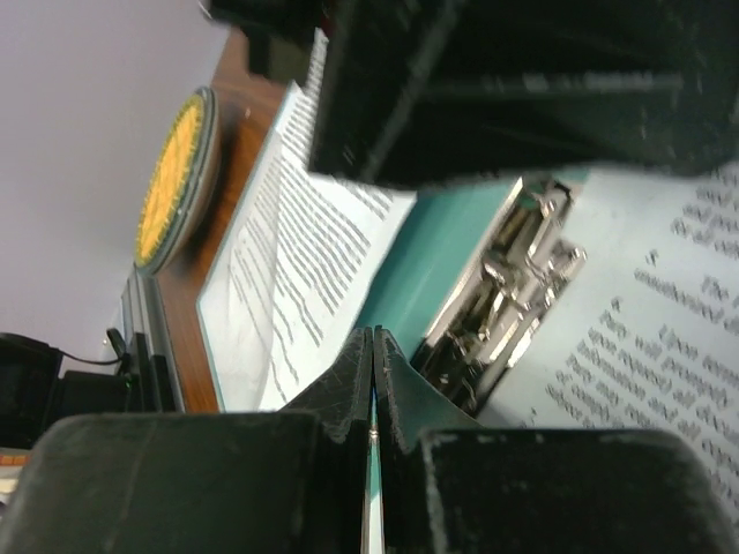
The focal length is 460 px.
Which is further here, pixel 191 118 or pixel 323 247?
pixel 191 118

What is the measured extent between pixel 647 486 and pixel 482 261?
11.9 centimetres

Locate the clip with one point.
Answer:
(508, 287)

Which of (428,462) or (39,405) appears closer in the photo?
(428,462)

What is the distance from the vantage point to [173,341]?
16.25 inches

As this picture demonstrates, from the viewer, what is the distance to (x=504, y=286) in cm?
13.8

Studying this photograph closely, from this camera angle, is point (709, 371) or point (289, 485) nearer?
point (289, 485)

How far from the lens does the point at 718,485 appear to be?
86 millimetres

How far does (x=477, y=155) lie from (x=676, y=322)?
60 mm

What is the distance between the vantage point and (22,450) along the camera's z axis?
356 mm

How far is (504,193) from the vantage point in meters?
0.15

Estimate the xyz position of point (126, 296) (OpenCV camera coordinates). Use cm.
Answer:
(-36.5, 1.7, 65.2)

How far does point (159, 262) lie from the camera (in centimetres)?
41.1

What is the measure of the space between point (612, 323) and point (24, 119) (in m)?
0.68

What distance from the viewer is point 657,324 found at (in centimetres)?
10.2

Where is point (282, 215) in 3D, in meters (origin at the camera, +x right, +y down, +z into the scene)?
(-0.060, -0.043, 0.285)

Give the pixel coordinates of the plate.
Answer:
(173, 185)

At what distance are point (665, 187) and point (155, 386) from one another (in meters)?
0.42

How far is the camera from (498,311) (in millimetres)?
137
